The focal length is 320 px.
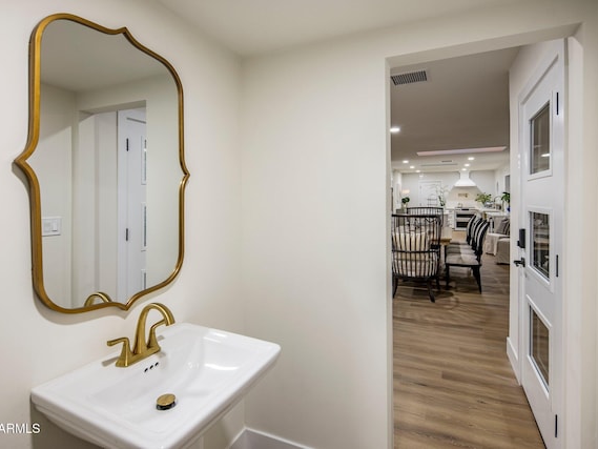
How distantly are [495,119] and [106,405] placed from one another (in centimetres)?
485

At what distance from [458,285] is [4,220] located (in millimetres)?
5372

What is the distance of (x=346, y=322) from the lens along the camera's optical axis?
166 centimetres

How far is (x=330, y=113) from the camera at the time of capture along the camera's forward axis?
5.39 ft

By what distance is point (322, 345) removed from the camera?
1720 mm

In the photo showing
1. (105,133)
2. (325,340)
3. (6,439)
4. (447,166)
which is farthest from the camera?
(447,166)

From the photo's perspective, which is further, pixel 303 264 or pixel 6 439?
pixel 303 264

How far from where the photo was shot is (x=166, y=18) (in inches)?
54.5

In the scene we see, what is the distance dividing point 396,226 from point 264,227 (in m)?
3.01

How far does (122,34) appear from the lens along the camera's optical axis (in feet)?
3.90

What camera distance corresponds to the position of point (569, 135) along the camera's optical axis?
4.37 ft

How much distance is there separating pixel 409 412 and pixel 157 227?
1.98 meters

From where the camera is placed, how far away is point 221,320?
1726 mm

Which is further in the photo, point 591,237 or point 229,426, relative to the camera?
point 229,426

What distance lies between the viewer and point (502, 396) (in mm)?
2251

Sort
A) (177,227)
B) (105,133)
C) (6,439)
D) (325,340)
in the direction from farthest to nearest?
1. (325,340)
2. (177,227)
3. (105,133)
4. (6,439)

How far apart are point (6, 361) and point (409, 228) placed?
13.3 feet

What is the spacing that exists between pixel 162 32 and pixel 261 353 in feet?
4.56

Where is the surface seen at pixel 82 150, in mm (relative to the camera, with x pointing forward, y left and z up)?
(1087, 735, 250)

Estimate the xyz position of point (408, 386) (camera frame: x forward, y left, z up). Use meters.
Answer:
(2.42, -0.83, -1.23)

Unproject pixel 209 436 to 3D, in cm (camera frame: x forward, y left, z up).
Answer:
(161, 45, -107)

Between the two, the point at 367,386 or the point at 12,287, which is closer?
the point at 12,287

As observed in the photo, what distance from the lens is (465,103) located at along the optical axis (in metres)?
3.41
